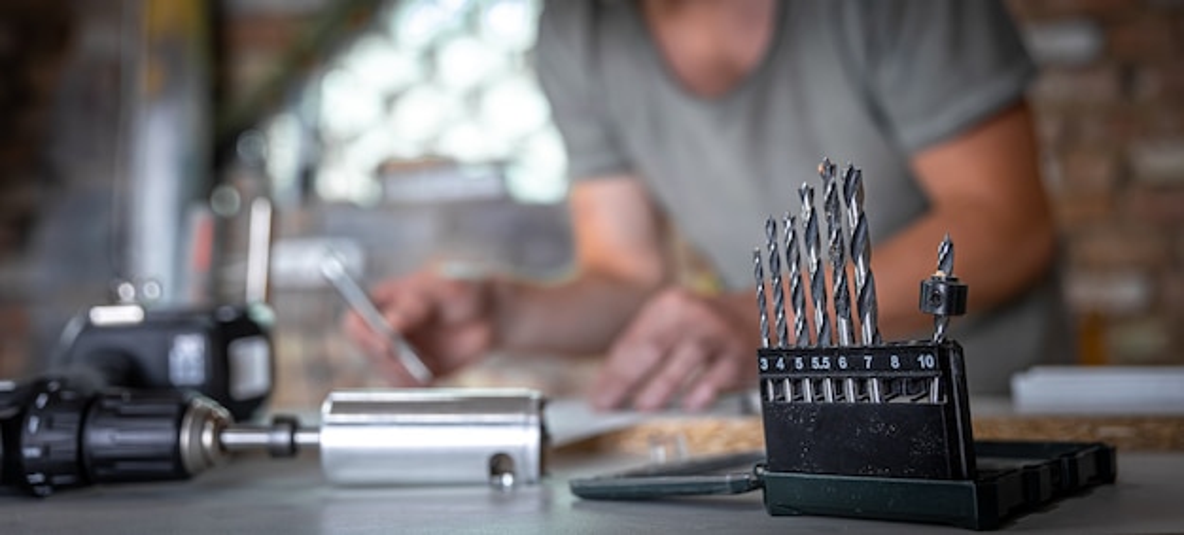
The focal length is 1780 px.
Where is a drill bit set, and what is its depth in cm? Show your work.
Position in the image: (852, 358)
Endpoints: (799, 191), (901, 475)
Span in pixels = √((901 − 799)² + (475 − 191)²) = 302 px
Real span ≈ 10.1 cm
Depth = focal length × real span / span in pixels = 1780 × 10.1 / 302 = 59.5 cm
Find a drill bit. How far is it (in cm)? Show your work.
Position in the image: (836, 256)
Endpoints: (827, 159), (846, 345)
Span in pixels = √((846 − 827)² + (345 − 159)²) = 187 px
Real span ≈ 6.3 cm
Depth = focal length × real span / span in pixels = 1780 × 6.3 / 187 = 60.0 cm
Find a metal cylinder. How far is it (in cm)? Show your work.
Position in the image: (432, 437)
Endpoints: (320, 437), (543, 435)
Span in pixels = √((543 − 320)² + (437 − 435)²) = 223 px
Real span ≈ 9.1 cm
Depth = focal length × real span / span in pixels = 1780 × 9.1 / 223 = 72.6 cm
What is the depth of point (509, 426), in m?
0.725
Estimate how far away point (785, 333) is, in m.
0.610
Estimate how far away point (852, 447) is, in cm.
59.7
